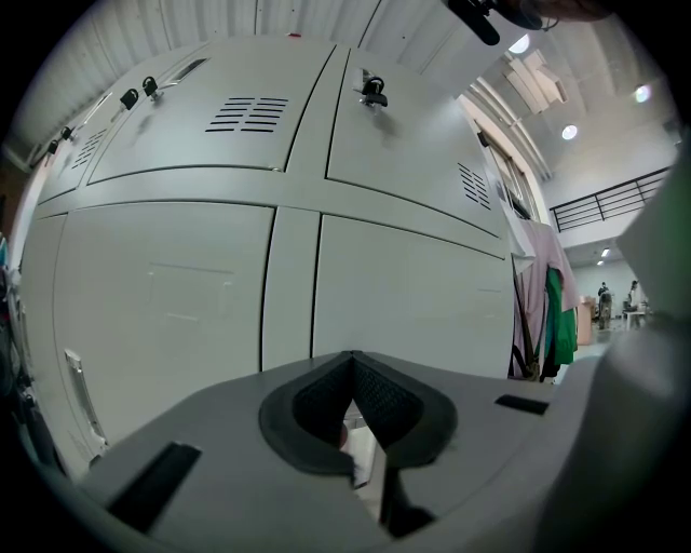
farther from lens, the spot at pixel (203, 285) or the spot at pixel (483, 307)	The spot at pixel (483, 307).
camera range to the spot at pixel (483, 173)	20.4 centimeters.
the spot at pixel (402, 185) depth value	13.7 centimeters.
d(the spot at pixel (195, 275), the spot at pixel (229, 295))	2.7 centimeters.
distance camera to the spot at pixel (195, 275)	8.0 centimeters.
